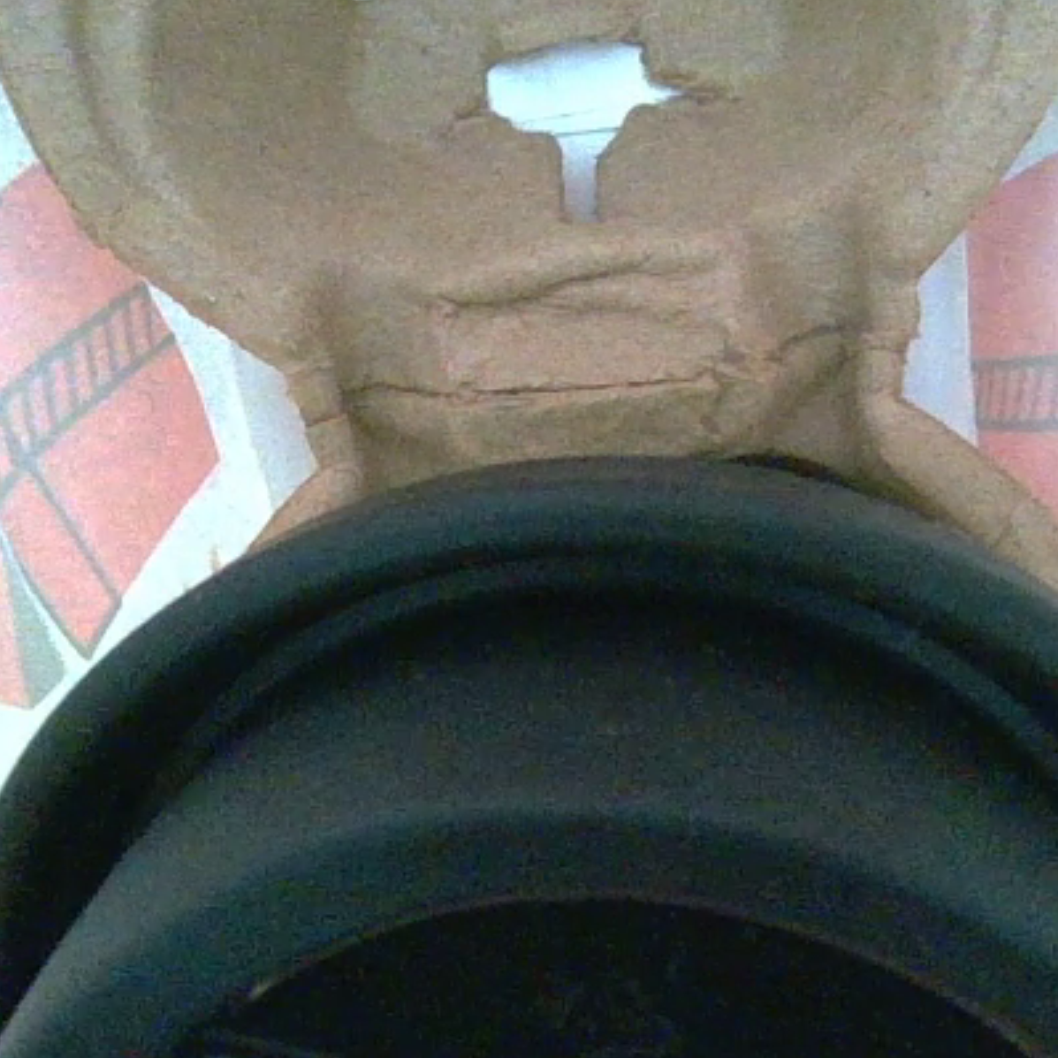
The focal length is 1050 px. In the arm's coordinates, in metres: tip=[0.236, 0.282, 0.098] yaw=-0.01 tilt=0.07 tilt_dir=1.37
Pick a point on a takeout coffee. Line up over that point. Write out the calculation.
Takeout coffee: at (632, 820)
Spot straight below the gripper: (611, 979)
Offset right in the picture ≈ 0.001 m
Offset up in the picture ≈ 0.038 m
Picture right, in the arm's axes = (cos(yaw), sin(yaw)) = (cos(-0.01), sin(-0.01)) = (1.000, -0.010)
Picture up, in the arm's axes = (-sin(yaw), cos(yaw)) = (0.010, 1.000)
Move = offset right * picture right + offset up * picture up = 0.001 * (1.000, -0.010) + 0.038 * (0.010, 1.000) = (0.001, 0.038) m
Goal = tip + move = (0.236, 0.282) + (0.001, 0.038) = (0.237, 0.320) m
Distance to move = sqrt(0.001^2 + 0.038^2) = 0.038 m
Lined up to begin with (within 0.02 m)? 0.038 >= 0.02, so no
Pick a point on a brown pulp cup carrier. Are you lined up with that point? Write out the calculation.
Brown pulp cup carrier: at (529, 213)
Spot straight below the gripper: (611, 979)
Offset right in the picture ≈ -0.008 m
Offset up in the picture ≈ 0.062 m
Picture right, in the arm's axes = (cos(yaw), sin(yaw)) = (cos(-0.01), sin(-0.01)) = (1.000, -0.010)
Picture up, in the arm's axes = (-sin(yaw), cos(yaw)) = (0.010, 1.000)
Move = offset right * picture right + offset up * picture up = -0.008 * (1.000, -0.010) + 0.062 * (0.010, 1.000) = (-0.007, 0.062) m
Goal = tip + move = (0.236, 0.282) + (-0.007, 0.062) = (0.229, 0.344) m
Distance to move = sqrt((-0.007)^2 + 0.062^2) = 0.062 m
Lined up (within 0.02 m)? 0.062 >= 0.02, so no
